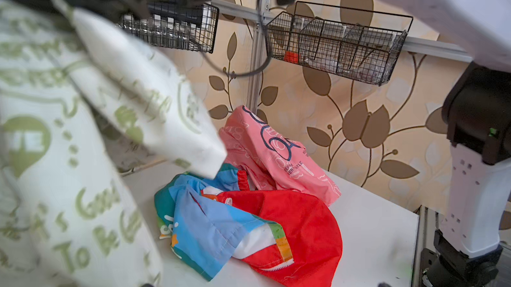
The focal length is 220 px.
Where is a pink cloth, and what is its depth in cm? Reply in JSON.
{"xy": [275, 160], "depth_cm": 48.8}
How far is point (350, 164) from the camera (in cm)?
80.2
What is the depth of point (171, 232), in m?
0.42
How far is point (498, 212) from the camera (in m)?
0.32
